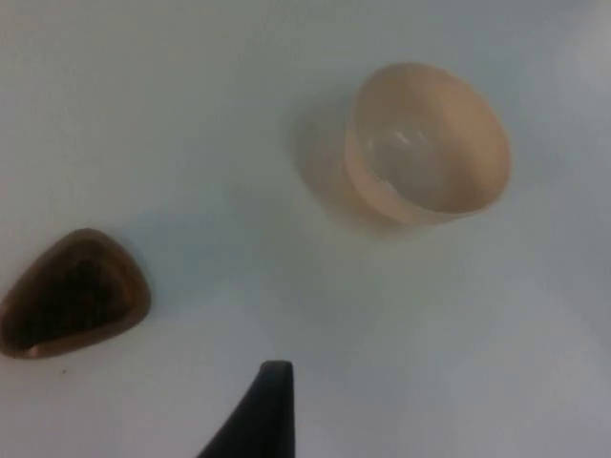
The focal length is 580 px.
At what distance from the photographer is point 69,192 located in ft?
1.393

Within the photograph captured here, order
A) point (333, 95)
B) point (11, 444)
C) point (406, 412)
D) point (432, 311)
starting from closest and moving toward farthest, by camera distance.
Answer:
1. point (11, 444)
2. point (406, 412)
3. point (432, 311)
4. point (333, 95)

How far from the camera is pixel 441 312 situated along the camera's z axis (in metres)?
0.488

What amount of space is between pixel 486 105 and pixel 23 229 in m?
0.376

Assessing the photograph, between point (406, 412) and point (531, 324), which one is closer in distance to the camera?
point (406, 412)

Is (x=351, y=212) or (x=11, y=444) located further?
(x=351, y=212)

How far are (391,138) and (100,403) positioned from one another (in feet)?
1.099

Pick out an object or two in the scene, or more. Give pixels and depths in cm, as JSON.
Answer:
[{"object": "cup", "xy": [73, 292], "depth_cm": 38.6}, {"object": "bowl", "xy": [426, 143], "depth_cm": 54.6}]

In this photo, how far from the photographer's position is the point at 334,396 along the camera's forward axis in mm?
427

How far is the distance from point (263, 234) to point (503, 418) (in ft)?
0.784

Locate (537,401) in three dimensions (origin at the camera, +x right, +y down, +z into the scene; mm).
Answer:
(186, 132, 483)

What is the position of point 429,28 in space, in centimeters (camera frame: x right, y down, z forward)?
(12.8, -22.7, 63.3)

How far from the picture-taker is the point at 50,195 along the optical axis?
0.419 meters

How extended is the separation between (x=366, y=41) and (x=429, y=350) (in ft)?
1.036

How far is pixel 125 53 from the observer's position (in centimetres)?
49.0

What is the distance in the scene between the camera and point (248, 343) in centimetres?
42.2

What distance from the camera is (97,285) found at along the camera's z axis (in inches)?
15.42

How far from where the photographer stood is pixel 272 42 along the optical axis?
0.550 meters
